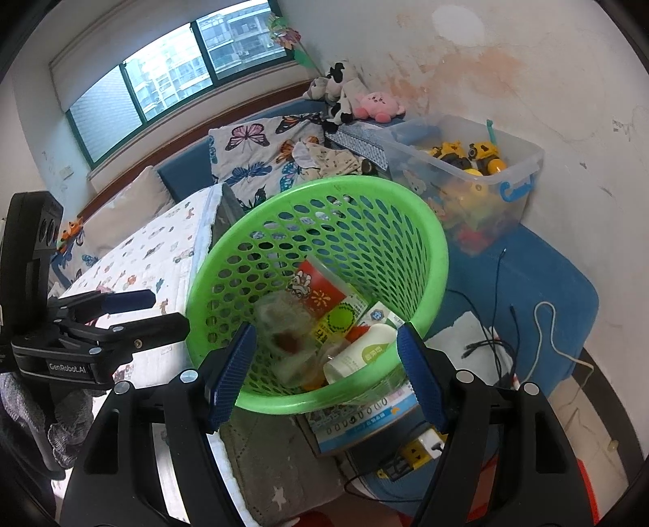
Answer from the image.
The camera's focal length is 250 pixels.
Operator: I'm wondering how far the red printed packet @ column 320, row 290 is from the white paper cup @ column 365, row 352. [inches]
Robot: approx. 3.8in
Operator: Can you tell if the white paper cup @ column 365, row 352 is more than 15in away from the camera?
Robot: no
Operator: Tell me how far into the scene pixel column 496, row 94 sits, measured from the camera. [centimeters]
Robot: approx. 46.2cm
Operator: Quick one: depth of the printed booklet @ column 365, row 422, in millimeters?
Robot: approx. 338mm
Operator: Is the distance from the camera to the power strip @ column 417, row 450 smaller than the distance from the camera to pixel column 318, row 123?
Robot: yes
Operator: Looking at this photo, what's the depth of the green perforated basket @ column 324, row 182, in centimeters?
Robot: approx. 30.4cm
